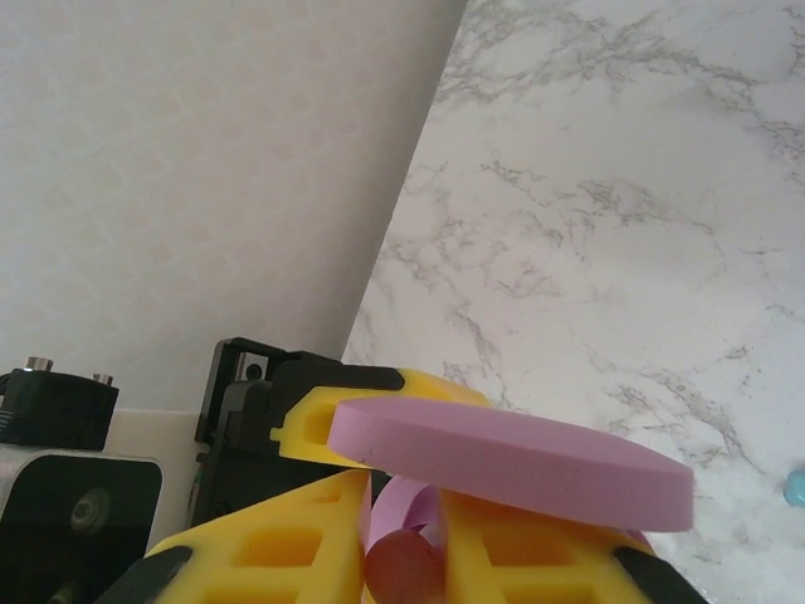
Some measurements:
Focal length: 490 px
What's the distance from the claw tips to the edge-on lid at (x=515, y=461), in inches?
1.4 inches.
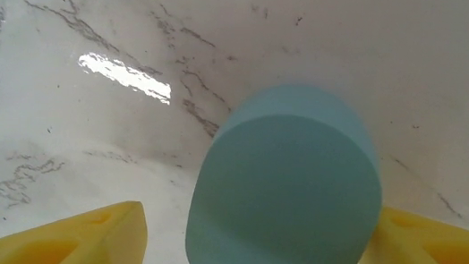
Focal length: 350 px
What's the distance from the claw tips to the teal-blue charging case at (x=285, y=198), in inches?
0.8 inches.
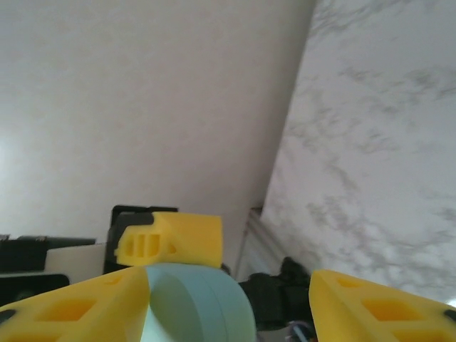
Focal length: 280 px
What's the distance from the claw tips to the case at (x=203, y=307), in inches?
0.6 inches.
